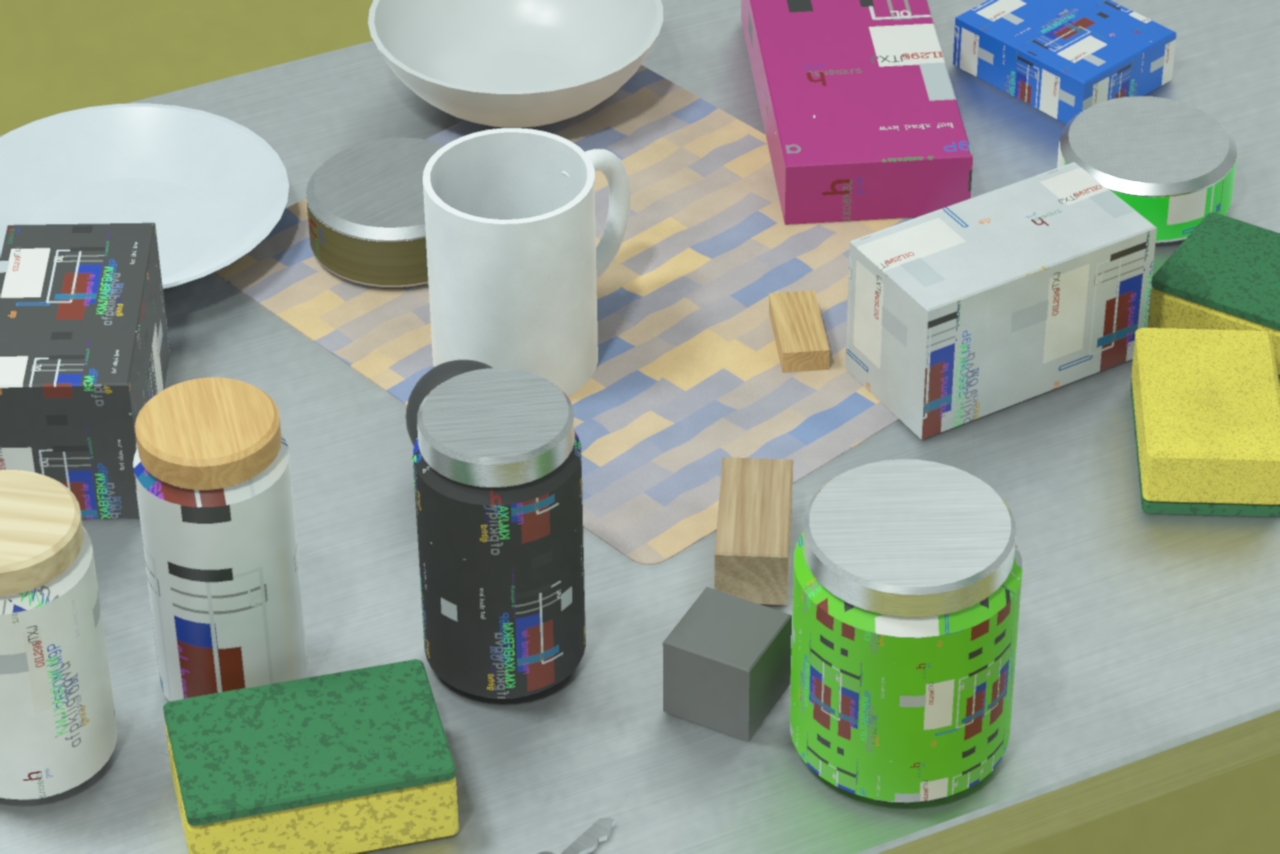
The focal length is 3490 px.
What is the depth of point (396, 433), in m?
1.56
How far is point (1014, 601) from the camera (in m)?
1.33
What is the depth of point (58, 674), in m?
1.34
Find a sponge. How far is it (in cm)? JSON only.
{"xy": [1206, 422], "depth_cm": 150.8}
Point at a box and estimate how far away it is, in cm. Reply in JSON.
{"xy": [80, 355], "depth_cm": 148.6}
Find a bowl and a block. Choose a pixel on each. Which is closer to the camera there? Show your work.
Bowl: at (515, 53), depth ~ 180.6 cm
Block: at (727, 663), depth ~ 138.1 cm
Comparison: 138.1 < 180.6
Answer: block
